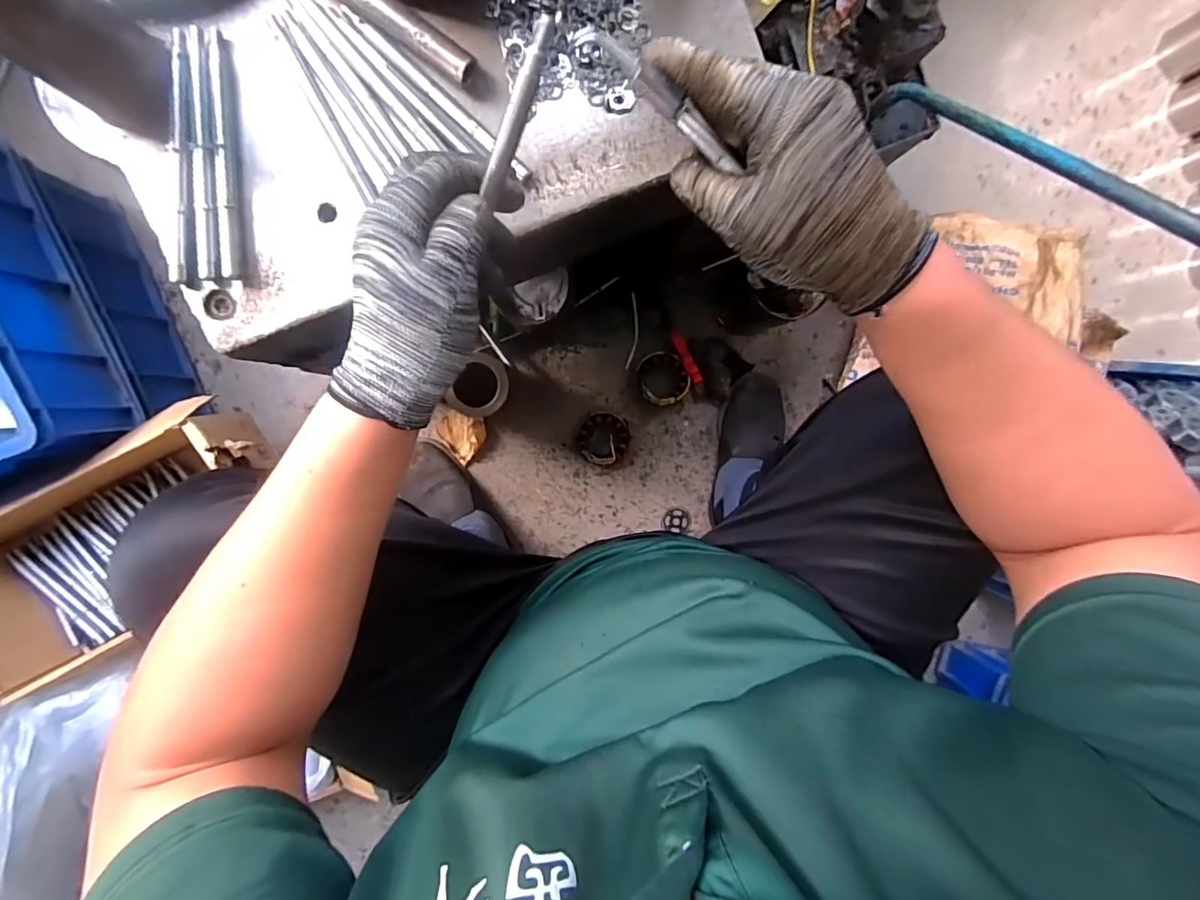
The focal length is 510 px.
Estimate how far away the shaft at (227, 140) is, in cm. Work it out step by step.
Edges: (224, 38), (232, 281)
Actual size ≈ 16.7 cm
Size in pixels = sqrt((232 - 224)^2 + (281 - 38)^2) = 243 px
Distance from the camera = focal length * actual size / size in pixels = 510 * 16.7 / 243 = 35.0 cm
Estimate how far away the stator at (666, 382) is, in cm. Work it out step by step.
Edges: (635, 381), (691, 381)
Actual size ≈ 8.9 cm
Size in pixels = 691 - 635 = 56 px
Distance from the camera = focal length * actual size / size in pixels = 510 * 8.9 / 56 = 81.1 cm
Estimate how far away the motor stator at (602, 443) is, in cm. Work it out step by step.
Edges: (574, 440), (631, 440)
Actual size ≈ 9.3 cm
Size in pixels = 631 - 574 = 57 px
Distance from the camera = focal length * actual size / size in pixels = 510 * 9.3 / 57 = 83.2 cm
